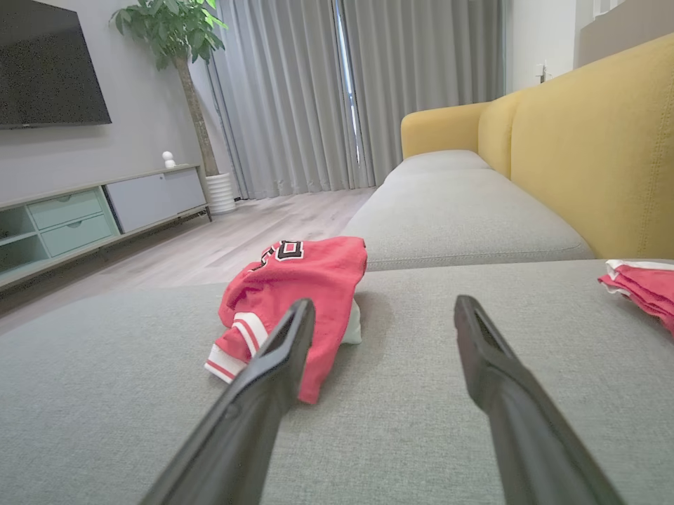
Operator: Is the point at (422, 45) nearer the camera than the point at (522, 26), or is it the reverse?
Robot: The point at (522, 26).
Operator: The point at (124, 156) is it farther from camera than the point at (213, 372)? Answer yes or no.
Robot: Yes.
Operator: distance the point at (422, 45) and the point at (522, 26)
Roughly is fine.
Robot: Approx. 114 cm.
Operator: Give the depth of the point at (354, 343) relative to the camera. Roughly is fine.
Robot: Approx. 32 cm.
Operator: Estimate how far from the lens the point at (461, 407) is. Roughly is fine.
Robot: Approx. 23 cm.
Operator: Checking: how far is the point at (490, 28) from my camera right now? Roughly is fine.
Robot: Approx. 317 cm.
